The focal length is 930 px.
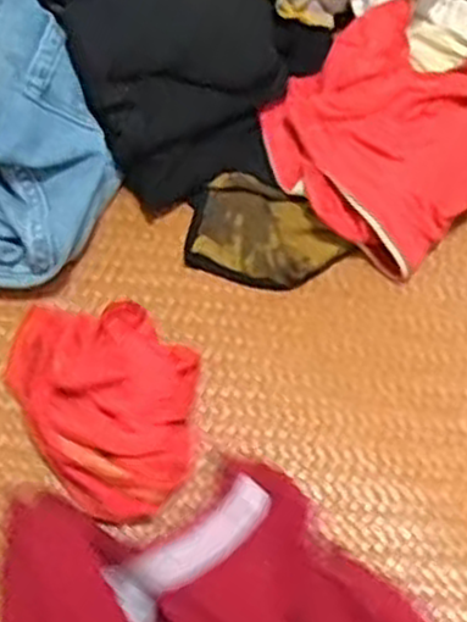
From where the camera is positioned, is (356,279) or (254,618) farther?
(356,279)

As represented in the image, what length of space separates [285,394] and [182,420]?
8.6 cm

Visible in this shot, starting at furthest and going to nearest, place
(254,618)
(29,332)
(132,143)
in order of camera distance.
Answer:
(132,143) → (29,332) → (254,618)

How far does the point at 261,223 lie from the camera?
2.182 ft

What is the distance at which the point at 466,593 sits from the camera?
56.9 centimetres

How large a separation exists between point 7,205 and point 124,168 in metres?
0.091

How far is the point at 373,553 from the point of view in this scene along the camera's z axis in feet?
1.903

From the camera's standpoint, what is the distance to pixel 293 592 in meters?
0.507

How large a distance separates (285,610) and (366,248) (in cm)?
26.3

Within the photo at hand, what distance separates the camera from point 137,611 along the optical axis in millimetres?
539

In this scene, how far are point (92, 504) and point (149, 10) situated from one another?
350 millimetres

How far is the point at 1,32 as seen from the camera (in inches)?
25.39

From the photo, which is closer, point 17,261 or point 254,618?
point 254,618

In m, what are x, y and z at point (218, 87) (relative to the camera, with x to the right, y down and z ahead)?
(-0.011, -0.154, 0.658)

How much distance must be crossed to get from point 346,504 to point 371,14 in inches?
14.19

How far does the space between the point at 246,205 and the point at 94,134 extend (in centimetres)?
11.7

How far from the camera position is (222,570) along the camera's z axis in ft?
1.672

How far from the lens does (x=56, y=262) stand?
23.94 inches

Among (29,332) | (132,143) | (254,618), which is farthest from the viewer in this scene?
(132,143)

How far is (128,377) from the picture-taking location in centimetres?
56.4

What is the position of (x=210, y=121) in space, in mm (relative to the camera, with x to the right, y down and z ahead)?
(-17, -132, 666)

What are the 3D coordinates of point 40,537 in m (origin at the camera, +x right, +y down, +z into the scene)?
(-0.111, 0.131, 0.525)
